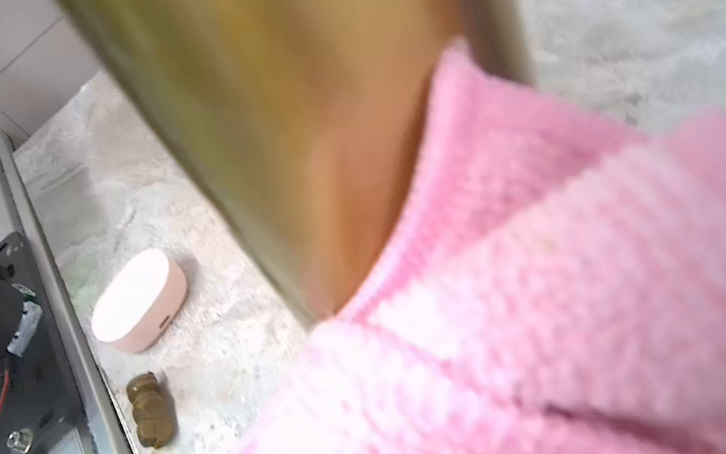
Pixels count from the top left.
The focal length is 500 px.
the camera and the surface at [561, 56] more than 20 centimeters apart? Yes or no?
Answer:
yes
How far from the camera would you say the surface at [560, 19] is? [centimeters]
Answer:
about 32.1 centimeters
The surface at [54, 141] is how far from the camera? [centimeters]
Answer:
about 48.0 centimeters
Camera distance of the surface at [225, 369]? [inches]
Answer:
about 10.7 inches
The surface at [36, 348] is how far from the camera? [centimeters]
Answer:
about 31.8 centimeters
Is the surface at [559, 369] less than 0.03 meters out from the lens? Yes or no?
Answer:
no
